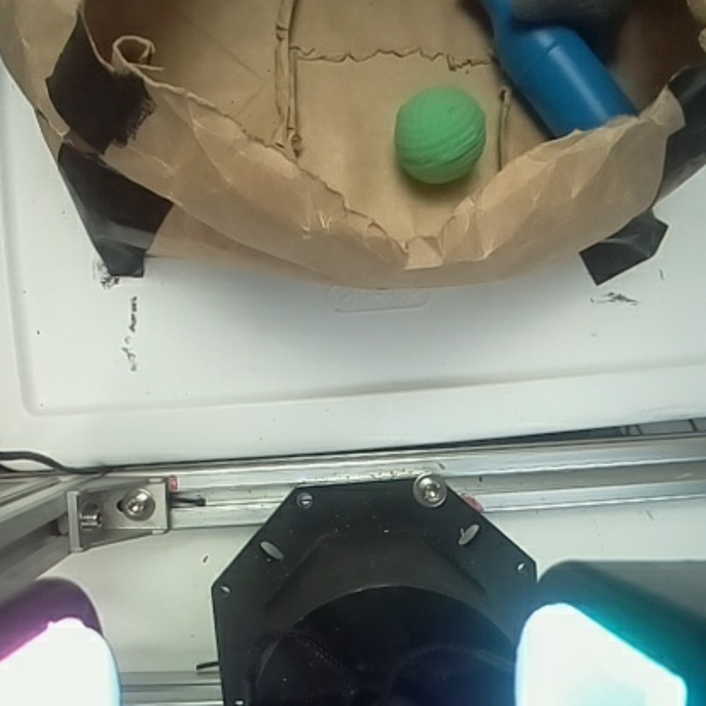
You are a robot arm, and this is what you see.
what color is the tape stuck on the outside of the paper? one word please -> black
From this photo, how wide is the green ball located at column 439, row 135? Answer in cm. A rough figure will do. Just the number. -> 4
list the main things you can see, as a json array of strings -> ["green ball", "blue bottle-like object", "brown paper bag", "black tape", "white plastic surface", "metal rails", "black mounting plate", "screws", "black cable", "gripper fingers"]
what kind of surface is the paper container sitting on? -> a white plastic surface
